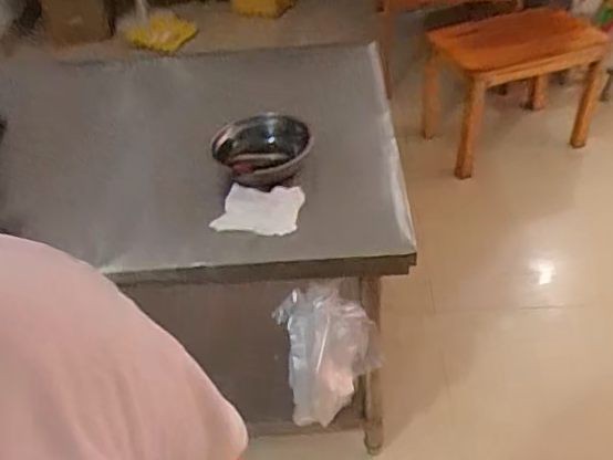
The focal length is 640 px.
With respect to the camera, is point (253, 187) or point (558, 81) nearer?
point (253, 187)

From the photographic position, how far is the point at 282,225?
1.141 m

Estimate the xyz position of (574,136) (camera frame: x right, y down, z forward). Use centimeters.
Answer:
(103.6, -36.1, 248.5)

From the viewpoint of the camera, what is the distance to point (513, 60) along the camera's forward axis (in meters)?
2.630

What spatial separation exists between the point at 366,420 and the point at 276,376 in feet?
0.898

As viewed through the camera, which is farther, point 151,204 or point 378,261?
point 151,204

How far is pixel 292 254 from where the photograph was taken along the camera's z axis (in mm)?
1102

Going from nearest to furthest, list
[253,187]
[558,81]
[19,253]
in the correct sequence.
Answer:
1. [19,253]
2. [253,187]
3. [558,81]

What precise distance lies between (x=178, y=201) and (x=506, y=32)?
173.3 centimetres

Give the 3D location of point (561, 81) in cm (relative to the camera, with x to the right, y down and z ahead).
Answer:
(104.3, -60.8, 263.1)

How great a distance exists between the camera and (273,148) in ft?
4.418

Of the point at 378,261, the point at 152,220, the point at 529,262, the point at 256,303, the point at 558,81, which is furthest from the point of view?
the point at 558,81

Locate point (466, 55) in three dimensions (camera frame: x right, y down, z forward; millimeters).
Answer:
(685, -747, 2760)

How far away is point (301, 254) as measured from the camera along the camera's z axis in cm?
110.2

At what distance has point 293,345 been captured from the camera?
4.042 feet

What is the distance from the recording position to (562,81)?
263.7cm

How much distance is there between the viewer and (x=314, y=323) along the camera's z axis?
1.209 meters

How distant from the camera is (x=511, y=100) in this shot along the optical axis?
2.776m

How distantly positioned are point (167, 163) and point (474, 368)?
1.149m

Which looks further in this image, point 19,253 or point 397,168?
point 397,168

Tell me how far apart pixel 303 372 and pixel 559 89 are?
2.036 meters

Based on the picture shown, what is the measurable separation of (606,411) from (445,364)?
1.823 feet

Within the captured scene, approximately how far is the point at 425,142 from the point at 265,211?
5.577 ft
